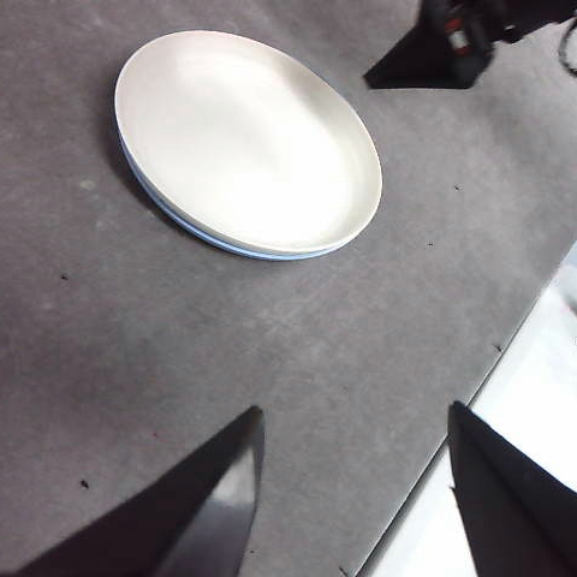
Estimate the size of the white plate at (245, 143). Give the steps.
True size ≈ 20.4 cm
Edge pixels: (128, 60), (363, 227)
Apparent size = √((363 − 128)² + (227 − 60)²) = 288 px
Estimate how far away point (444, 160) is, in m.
0.537
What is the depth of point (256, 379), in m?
0.358
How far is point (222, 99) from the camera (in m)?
0.437
